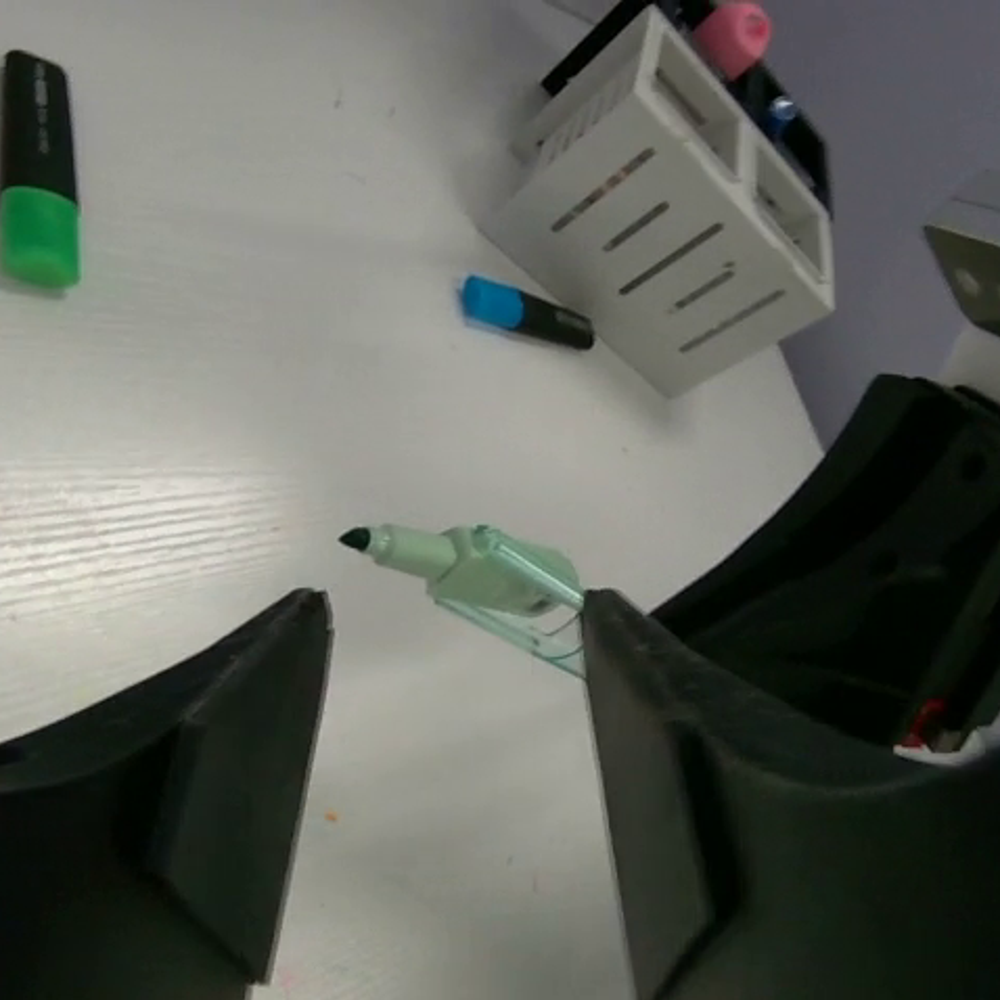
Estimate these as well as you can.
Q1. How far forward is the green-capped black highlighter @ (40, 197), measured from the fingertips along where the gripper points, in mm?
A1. Something like 201 mm.

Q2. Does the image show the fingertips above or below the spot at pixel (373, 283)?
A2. In the image, the fingertips are below the spot at pixel (373, 283).

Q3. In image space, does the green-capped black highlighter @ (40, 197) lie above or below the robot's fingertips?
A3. The green-capped black highlighter @ (40, 197) appears above the robot's fingertips in the photo.

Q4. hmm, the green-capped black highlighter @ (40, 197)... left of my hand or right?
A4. Left, no doubt.

